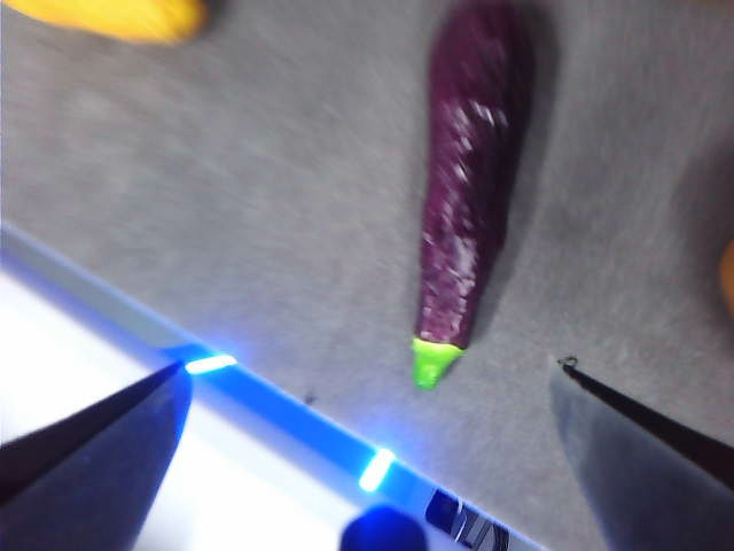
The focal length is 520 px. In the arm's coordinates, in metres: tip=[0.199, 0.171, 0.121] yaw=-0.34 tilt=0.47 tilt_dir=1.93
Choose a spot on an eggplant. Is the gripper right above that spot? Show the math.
Eggplant: at (479, 74)
Where the gripper would land: (439, 332)
Error right in the picture ≈ 0.017 m
Error up in the picture ≈ 0.101 m
Picture right, in the arm's axes = (cos(yaw), sin(yaw)) = (cos(-0.34), sin(-0.34)) = (0.943, -0.333)
Picture up, in the arm's axes = (-sin(yaw), cos(yaw)) = (0.333, 0.943)
Move = error right × picture right + error up × picture up = 0.017 × (0.943, -0.333) + 0.101 × (0.333, 0.943) = (0.050, 0.090) m
New position = tip + move = (0.199, 0.171) + (0.050, 0.090) = (0.249, 0.261) m
Distance to move = √(0.050² + 0.090²) = 0.103 m
Lined up (within 0.02 m)? 0.103 ≥ 0.02, so no
